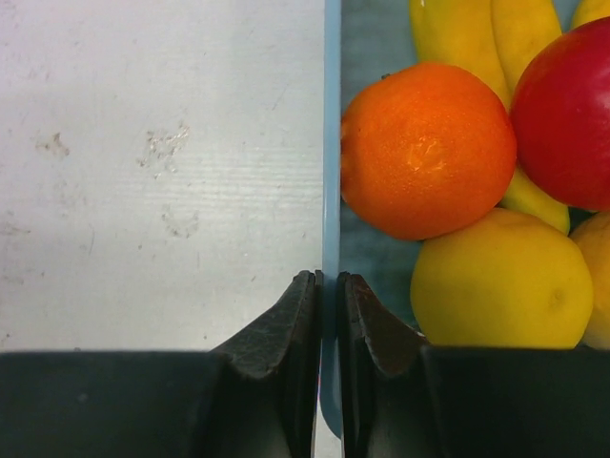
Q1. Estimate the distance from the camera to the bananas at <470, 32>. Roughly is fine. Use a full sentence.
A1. The camera's distance to the bananas at <470, 32> comes out to 18 centimeters.

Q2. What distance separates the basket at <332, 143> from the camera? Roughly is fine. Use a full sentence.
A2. In this image, the depth of the basket at <332, 143> is roughly 14 centimeters.

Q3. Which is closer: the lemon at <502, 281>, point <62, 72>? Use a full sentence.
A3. Of the lemon at <502, 281> and point <62, 72>, the shallower in depth is the lemon at <502, 281>.

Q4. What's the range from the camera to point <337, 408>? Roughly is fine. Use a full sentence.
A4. The image puts point <337, 408> at a depth of 13 centimeters.

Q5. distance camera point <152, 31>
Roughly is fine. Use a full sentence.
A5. In camera coordinates, point <152, 31> has a depth of 26 centimeters.

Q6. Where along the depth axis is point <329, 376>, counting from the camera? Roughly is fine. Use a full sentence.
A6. In camera coordinates, point <329, 376> has a depth of 13 centimeters.

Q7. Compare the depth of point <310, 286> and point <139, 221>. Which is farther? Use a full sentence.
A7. Seen from the camera, of point <310, 286> and point <139, 221> the further one is point <139, 221>.

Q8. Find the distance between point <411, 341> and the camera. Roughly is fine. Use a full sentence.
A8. Relative to the camera, point <411, 341> sits at a depth of 8 centimeters.

